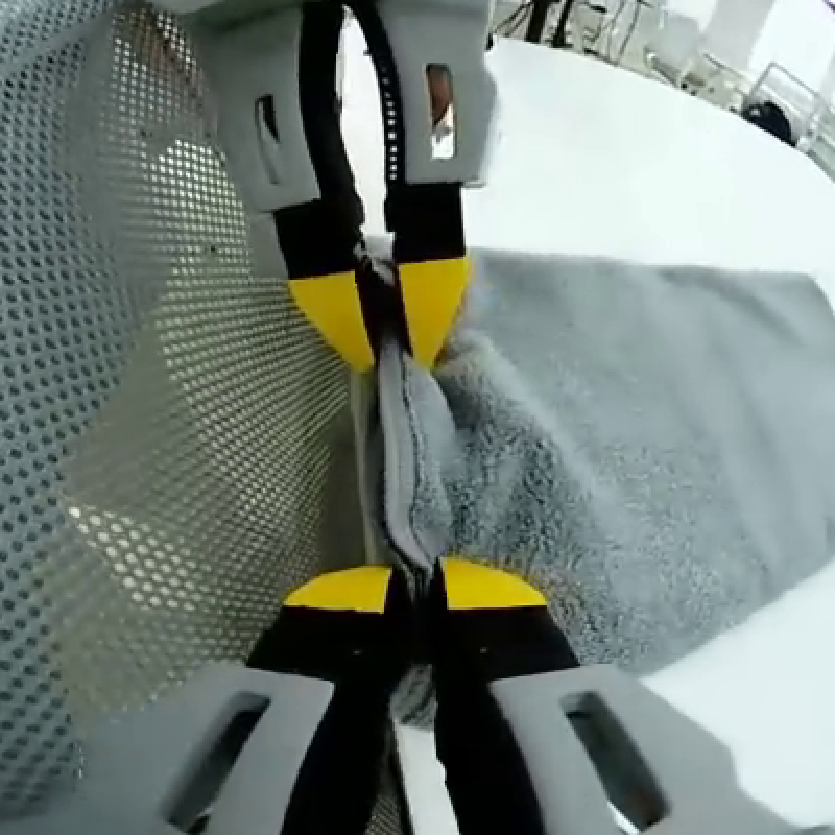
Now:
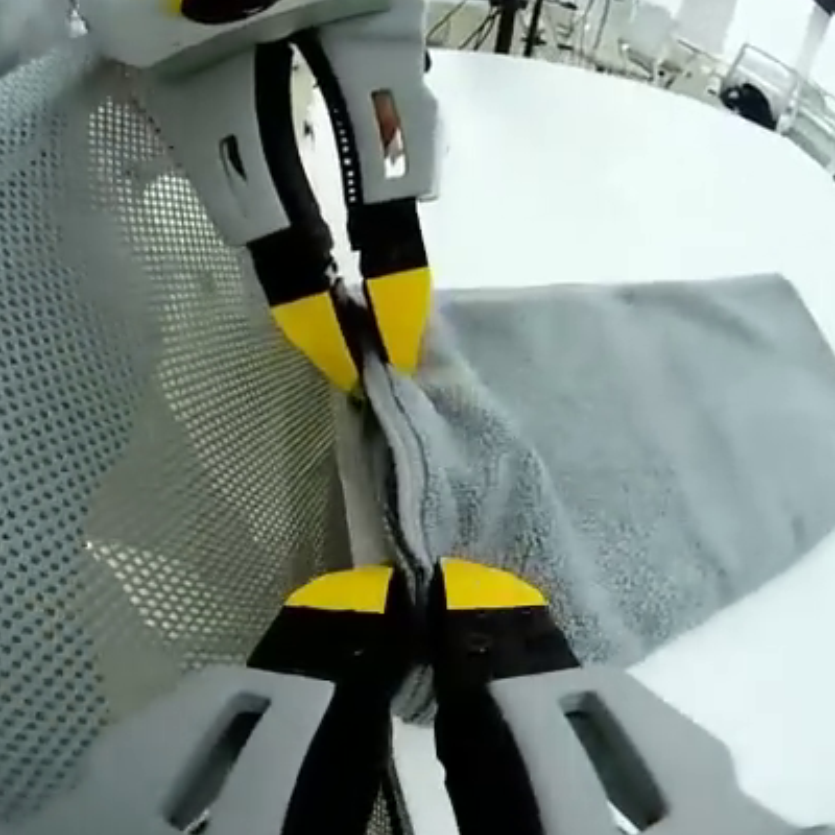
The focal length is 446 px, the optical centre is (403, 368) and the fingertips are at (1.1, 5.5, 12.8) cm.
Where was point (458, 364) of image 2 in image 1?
[482, 345]
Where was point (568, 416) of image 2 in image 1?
[611, 388]
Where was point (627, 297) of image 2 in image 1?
[667, 275]
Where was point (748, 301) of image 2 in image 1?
[781, 295]
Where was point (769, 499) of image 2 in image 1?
[804, 495]
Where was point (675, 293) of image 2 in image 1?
[713, 277]
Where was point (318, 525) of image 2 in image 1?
[316, 503]
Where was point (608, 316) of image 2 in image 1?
[649, 291]
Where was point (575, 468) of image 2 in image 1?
[621, 445]
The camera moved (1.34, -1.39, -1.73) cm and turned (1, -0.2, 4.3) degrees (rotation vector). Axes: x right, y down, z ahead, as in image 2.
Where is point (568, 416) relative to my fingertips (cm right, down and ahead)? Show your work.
In image 1: (611, 388)
Lens distortion: too large to triangulate
Depth ≈ 17.8 cm
Right of the camera ≈ 7.0 cm
Down from the camera ≈ 2.0 cm
Offset = (right, down, depth) - fingertips = (7.0, 2.0, 17.8) - (1.1, 5.5, 12.8) = (5.9, -3.5, 5.0) cm
Between the fingers? no
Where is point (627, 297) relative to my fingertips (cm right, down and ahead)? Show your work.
In image 1: (667, 275)
Lens distortion: too large to triangulate
Depth ≈ 21.5 cm
Right of the camera ≈ 12.0 cm
Down from the camera ≈ -3.8 cm
Offset = (right, down, depth) - fingertips = (12.0, -3.8, 21.5) - (1.1, 5.5, 12.8) = (10.9, -9.3, 8.7) cm
Between the fingers? no
